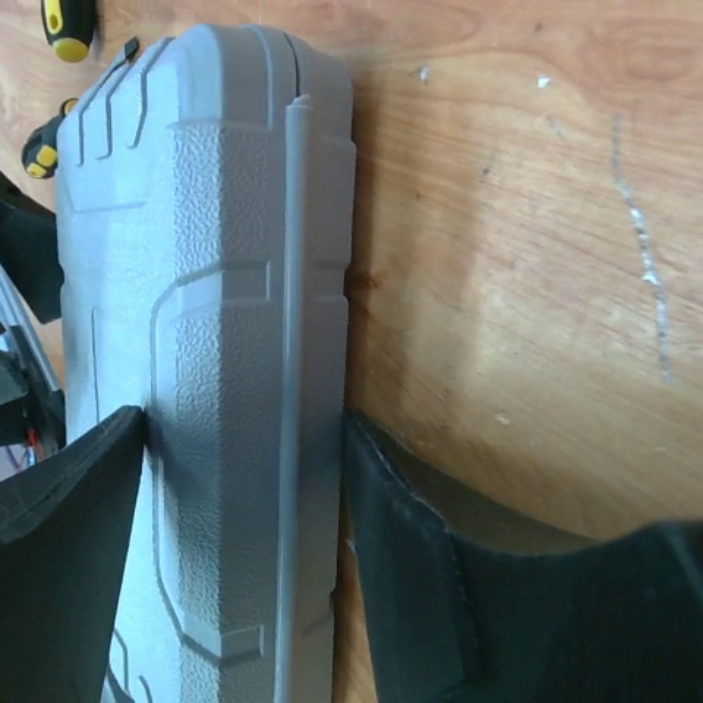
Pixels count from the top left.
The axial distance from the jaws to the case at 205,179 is 2.2 centimeters.
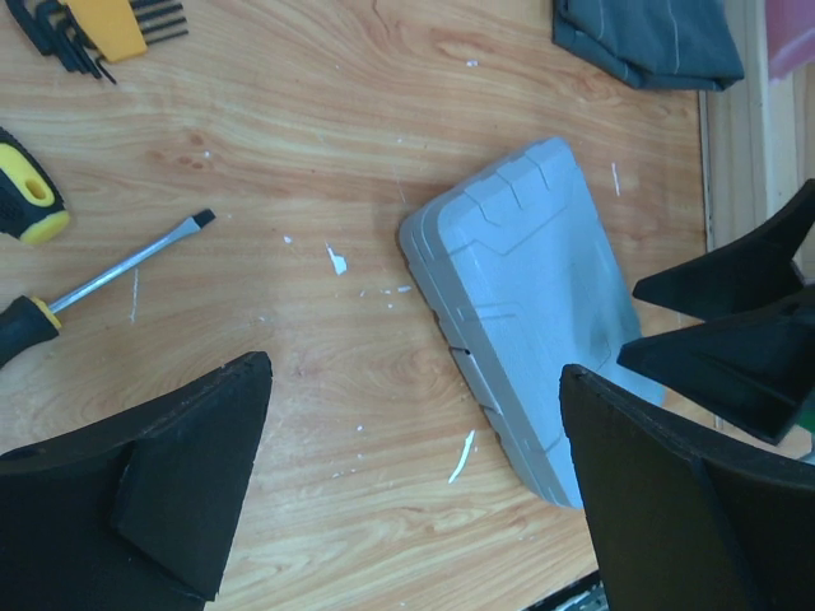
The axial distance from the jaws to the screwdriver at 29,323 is 2.1 centimeters.
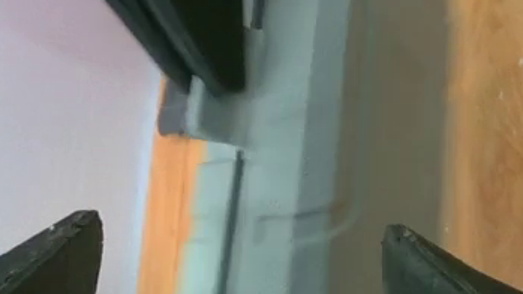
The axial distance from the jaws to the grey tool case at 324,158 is 2.5 centimeters.
